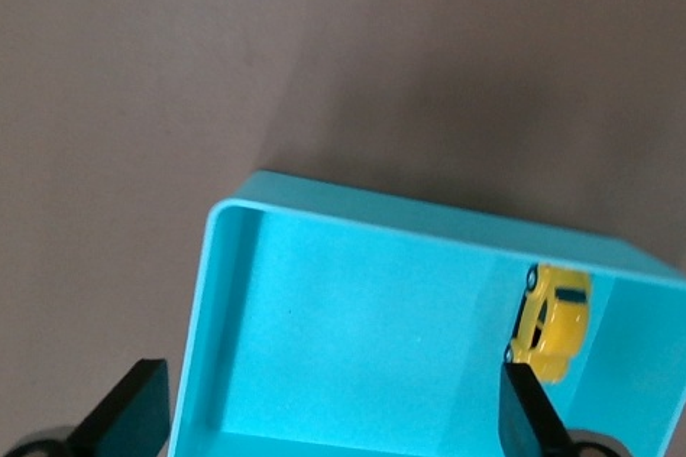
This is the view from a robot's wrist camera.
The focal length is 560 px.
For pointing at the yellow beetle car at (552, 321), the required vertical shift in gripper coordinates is down.
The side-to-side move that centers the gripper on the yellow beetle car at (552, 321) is 13.8 centimeters right.
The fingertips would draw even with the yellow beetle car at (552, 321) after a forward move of 22.9 centimeters.
